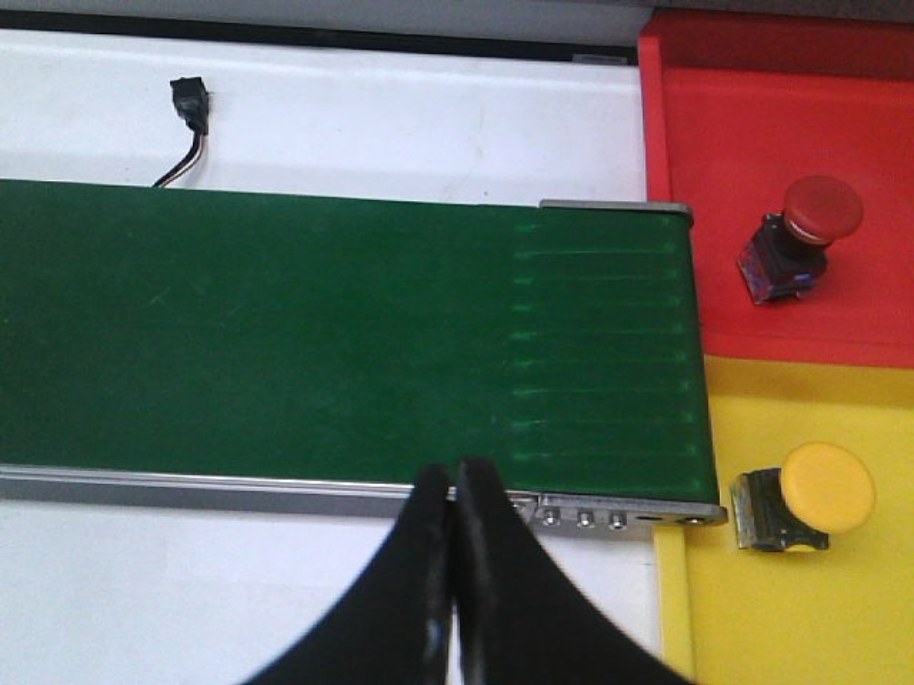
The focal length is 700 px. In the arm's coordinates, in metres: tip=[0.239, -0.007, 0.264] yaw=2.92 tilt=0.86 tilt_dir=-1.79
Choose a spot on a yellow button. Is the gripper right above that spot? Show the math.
Yellow button: at (826, 484)
Where the gripper would land: (477, 646)
Gap right in the picture ≈ 0.147 m
Gap up in the picture ≈ 0.055 m
Picture right, in the arm's axes = (cos(yaw), sin(yaw)) = (cos(2.92), sin(2.92)) = (-0.976, 0.220)
Picture up, in the arm's axes = (-sin(yaw), cos(yaw)) = (-0.220, -0.976)
Move = gap right × picture right + gap up × picture up = 0.147 × (-0.976, 0.220) + 0.055 × (-0.220, -0.976) = (-0.156, -0.021) m
Target = tip + move = (0.239, -0.007) + (-0.156, -0.021) = (0.083, -0.028) m
Distance to move = √((-0.156)² + (-0.021)²) = 0.157 m
Lined up (within 0.02 m)? 0.157 ≥ 0.02, so no
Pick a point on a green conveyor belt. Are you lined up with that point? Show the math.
Green conveyor belt: at (192, 331)
Where the gripper would land: (477, 646)
Gap right in the picture ≈ -0.129 m
Gap up in the picture ≈ 0.131 m
Picture right, in the arm's axes = (cos(yaw), sin(yaw)) = (cos(2.92), sin(2.92)) = (-0.976, 0.220)
Picture up, in the arm's axes = (-sin(yaw), cos(yaw)) = (-0.220, -0.976)
Move = gap right × picture right + gap up × picture up = -0.129 × (-0.976, 0.220) + 0.131 × (-0.220, -0.976) = (0.097, -0.156) m
Target = tip + move = (0.239, -0.007) + (0.097, -0.156) = (0.336, -0.163) m
Distance to move = √(0.097² + (-0.156)²) = 0.184 m
Lined up (within 0.02 m)? 0.184 ≥ 0.02, so no
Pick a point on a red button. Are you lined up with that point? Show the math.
Red button: at (823, 210)
Where the gripper would land: (477, 646)
Gap right in the picture ≈ 0.179 m
Gap up in the picture ≈ 0.191 m
Picture right, in the arm's axes = (cos(yaw), sin(yaw)) = (cos(2.92), sin(2.92)) = (-0.976, 0.220)
Picture up, in the arm's axes = (-sin(yaw), cos(yaw)) = (-0.220, -0.976)
Move = gap right × picture right + gap up × picture up = 0.179 × (-0.976, 0.220) + 0.191 × (-0.220, -0.976) = (-0.217, -0.147) m
Target = tip + move = (0.239, -0.007) + (-0.217, -0.147) = (0.022, -0.154) m
Distance to move = √((-0.217)² + (-0.147)²) = 0.262 m
Lined up (within 0.02 m)? 0.262 ≥ 0.02, so no
